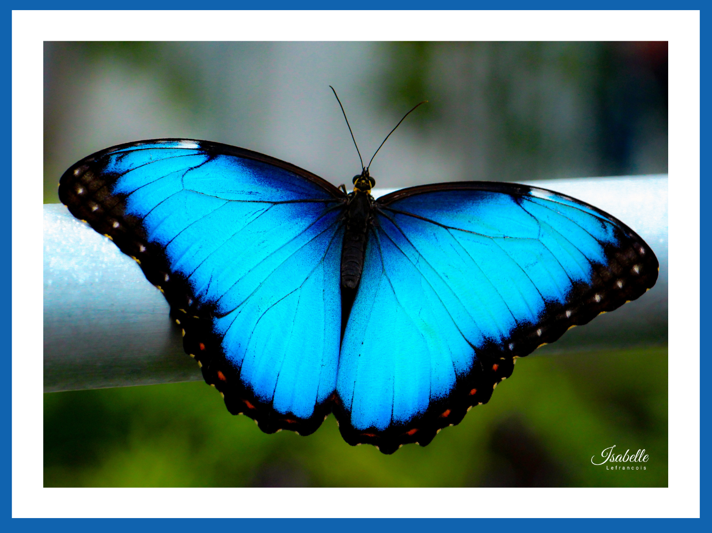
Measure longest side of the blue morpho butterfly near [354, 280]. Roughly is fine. around 12 centimeters
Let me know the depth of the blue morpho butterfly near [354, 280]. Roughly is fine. around 17 centimeters
